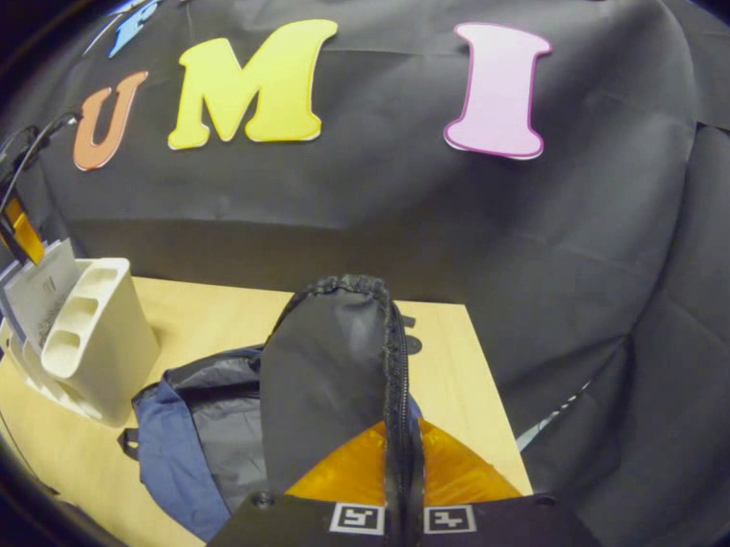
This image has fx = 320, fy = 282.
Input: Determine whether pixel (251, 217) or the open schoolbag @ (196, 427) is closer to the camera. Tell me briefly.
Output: Going with the open schoolbag @ (196, 427).
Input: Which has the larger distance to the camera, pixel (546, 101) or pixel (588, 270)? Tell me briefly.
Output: Probably pixel (588, 270).
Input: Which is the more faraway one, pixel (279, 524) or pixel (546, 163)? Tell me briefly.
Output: Looks like pixel (546, 163).
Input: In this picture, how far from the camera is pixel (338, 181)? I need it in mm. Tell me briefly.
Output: Around 533 mm.
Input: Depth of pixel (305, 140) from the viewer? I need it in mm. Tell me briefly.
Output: About 508 mm.
